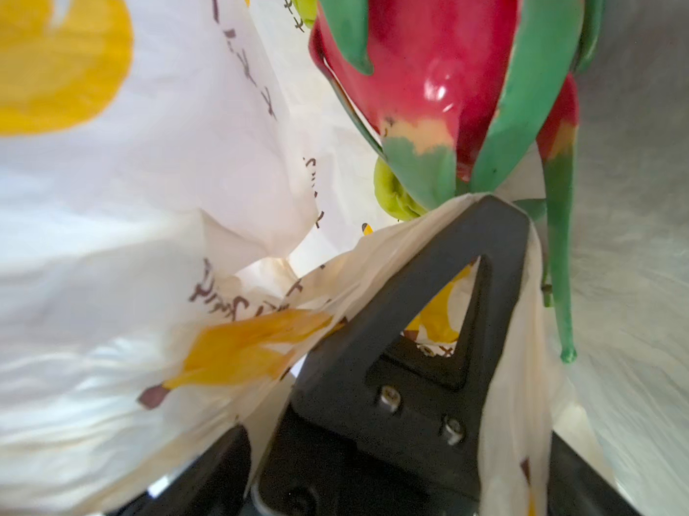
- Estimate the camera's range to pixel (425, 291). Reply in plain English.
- The depth is 9.4 centimetres.
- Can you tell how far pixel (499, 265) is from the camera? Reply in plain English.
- Around 9.3 centimetres.
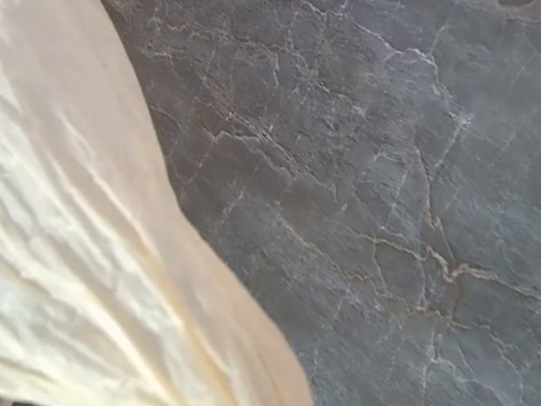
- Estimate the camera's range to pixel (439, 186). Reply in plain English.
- The depth is 20.5 centimetres.
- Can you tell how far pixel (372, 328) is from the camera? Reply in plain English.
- Around 21.4 centimetres.
